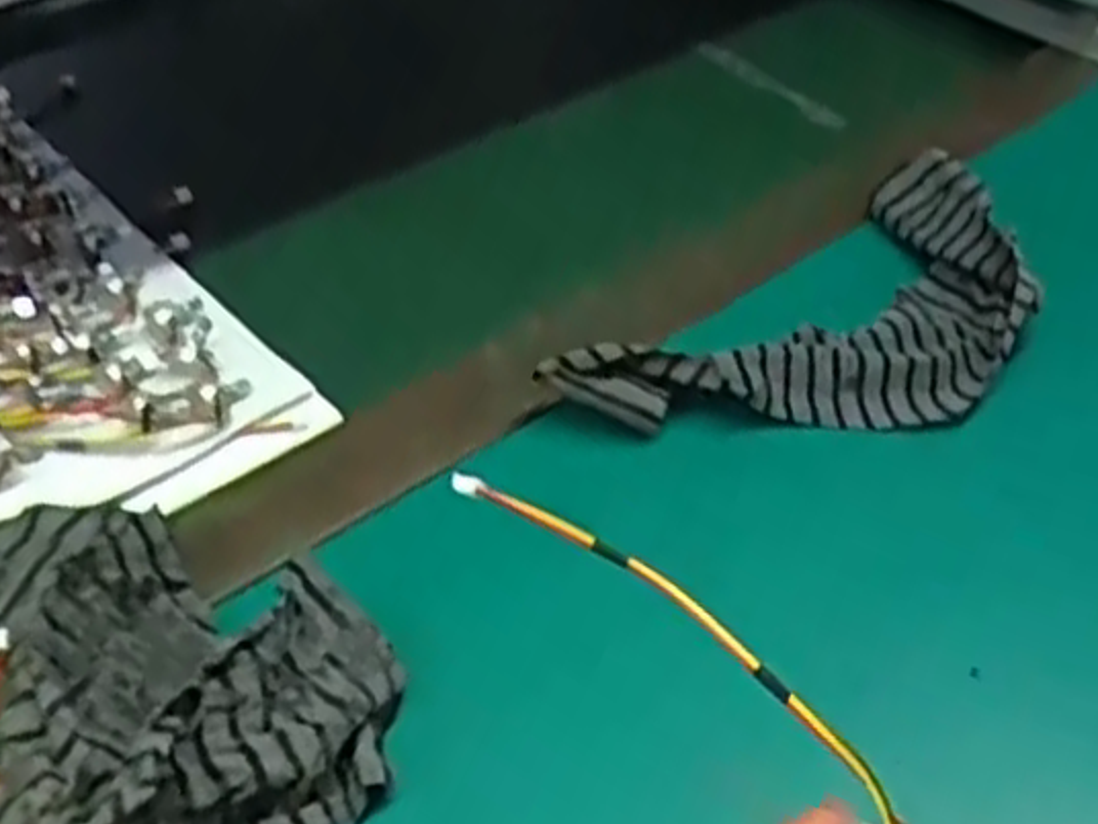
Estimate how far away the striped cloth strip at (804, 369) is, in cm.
56.8
